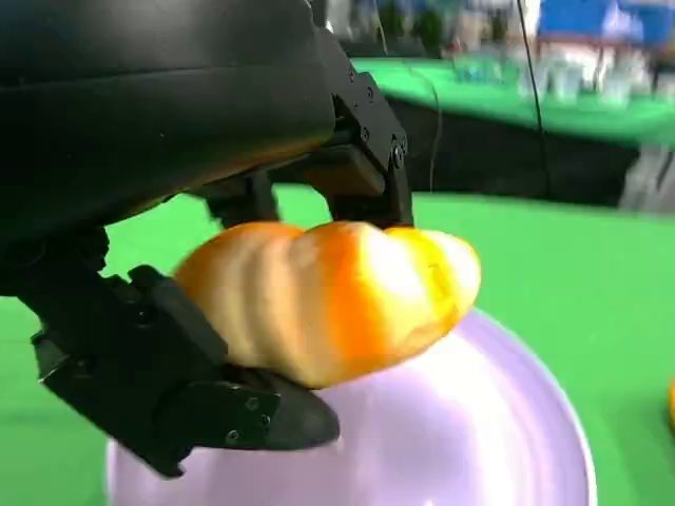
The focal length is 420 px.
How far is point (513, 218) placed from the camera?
43.1 centimetres

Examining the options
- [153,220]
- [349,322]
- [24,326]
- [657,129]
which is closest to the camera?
[349,322]

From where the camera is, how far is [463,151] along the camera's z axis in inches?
29.92

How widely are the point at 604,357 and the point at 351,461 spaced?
0.172m

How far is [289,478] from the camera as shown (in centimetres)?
16.8

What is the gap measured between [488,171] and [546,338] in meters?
0.568

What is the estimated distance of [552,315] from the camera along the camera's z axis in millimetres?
283

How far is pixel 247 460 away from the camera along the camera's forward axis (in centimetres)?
17.2

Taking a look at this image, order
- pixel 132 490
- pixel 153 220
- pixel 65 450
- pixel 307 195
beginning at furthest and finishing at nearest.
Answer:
1. pixel 307 195
2. pixel 153 220
3. pixel 65 450
4. pixel 132 490

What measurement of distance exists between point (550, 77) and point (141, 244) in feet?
2.449

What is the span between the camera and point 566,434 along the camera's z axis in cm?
18.0

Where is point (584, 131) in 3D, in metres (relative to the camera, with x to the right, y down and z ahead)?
(0.429, -0.220, 0.730)

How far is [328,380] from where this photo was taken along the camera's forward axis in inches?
3.98

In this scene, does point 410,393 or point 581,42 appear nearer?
point 410,393

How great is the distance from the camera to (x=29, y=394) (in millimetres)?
201

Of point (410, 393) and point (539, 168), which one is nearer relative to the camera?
point (410, 393)

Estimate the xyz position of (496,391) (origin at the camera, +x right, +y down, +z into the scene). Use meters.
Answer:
(0.078, 0.071, 0.212)

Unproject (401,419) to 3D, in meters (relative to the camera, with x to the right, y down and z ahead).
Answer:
(0.028, 0.078, 0.197)

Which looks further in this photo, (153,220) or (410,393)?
(153,220)

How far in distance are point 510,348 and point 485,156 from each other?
2.000 feet

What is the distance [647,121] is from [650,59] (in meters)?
0.206

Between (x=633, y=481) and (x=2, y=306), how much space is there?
358 millimetres

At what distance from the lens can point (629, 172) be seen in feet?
2.464
